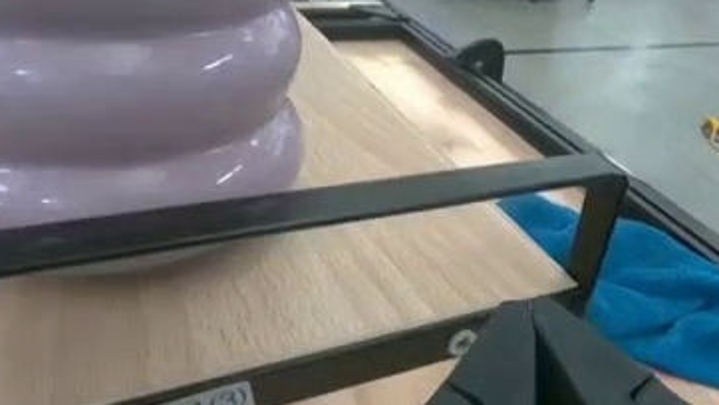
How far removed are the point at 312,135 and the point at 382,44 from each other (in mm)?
598

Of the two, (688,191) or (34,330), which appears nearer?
(34,330)

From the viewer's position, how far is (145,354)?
0.438ft

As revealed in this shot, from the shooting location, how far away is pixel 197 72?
13.0 cm

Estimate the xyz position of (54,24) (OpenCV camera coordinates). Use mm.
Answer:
(-51, -30, 118)

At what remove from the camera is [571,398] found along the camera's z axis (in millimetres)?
71

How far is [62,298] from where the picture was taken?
146 mm

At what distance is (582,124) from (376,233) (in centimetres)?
295.2

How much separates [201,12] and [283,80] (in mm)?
27

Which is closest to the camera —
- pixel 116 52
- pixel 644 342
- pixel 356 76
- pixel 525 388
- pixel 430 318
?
pixel 525 388

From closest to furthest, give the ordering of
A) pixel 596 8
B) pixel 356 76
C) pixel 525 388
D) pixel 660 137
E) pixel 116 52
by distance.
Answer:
pixel 525 388 → pixel 116 52 → pixel 356 76 → pixel 660 137 → pixel 596 8

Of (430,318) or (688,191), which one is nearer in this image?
(430,318)

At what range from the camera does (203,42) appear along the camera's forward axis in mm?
130

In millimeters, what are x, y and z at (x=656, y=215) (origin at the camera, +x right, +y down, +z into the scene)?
(219, 9, 450)

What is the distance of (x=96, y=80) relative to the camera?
0.400 feet

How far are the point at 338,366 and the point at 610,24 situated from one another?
15.484 feet

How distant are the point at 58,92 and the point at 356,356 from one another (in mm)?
75

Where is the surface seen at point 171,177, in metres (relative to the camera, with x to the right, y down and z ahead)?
(-0.037, -0.005, 0.136)

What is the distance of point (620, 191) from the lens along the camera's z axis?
5.54 inches

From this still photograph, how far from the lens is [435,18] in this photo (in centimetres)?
415.2

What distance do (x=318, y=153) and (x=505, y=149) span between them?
1.247 ft

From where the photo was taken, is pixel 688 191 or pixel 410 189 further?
pixel 688 191

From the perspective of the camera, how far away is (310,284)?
0.503ft
